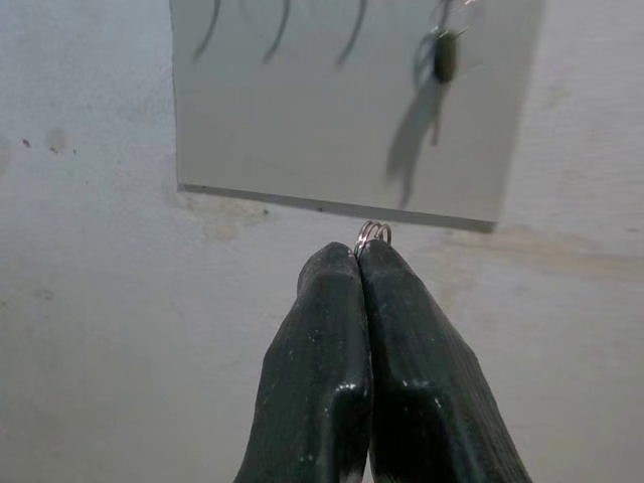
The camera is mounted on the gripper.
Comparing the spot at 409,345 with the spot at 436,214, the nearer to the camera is the spot at 409,345.
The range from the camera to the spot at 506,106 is thirty centimetres.
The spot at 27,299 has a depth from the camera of fifty-one centimetres.
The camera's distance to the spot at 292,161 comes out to thirty-six centimetres.
